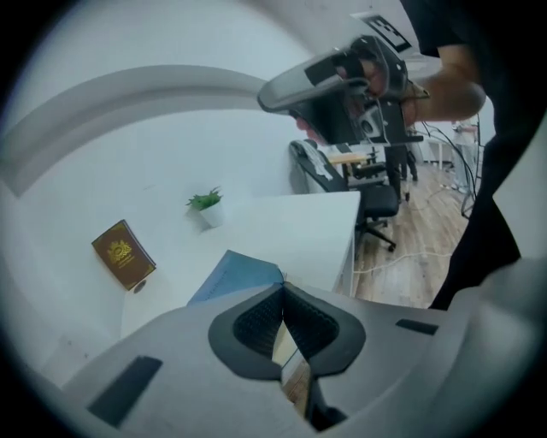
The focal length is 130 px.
Tell me the distance from the viewpoint to the spot at x=179, y=159.
[A] 18.2 inches [B] 30.9 inches [C] 6.3 inches [D] 10.7 inches
[A]
How much farther into the scene does the spot at x=350, y=173 lie than the spot at x=349, y=235?
[A] 64.9 inches [B] 7.0 inches [C] 30.9 inches [D] 14.7 inches
[A]
I want to know how far the spot at x=353, y=292 is from the camera.
[A] 29.3 inches [B] 18.3 inches
[A]
Compared with the spot at x=238, y=155, is the spot at x=187, y=203 closer to the camera?
[A] No [B] Yes
[B]
Please tell me the depth of the spot at x=320, y=282 as seen from the camera.
[A] 23.6 inches [B] 4.4 inches [C] 13.5 inches [D] 7.7 inches
[D]
What's the as-the-crow-flies distance from the spot at x=349, y=235 to the spot at x=320, y=282?
[A] 3.5 inches [B] 2.3 inches [C] 5.3 inches [D] 1.5 inches
[C]
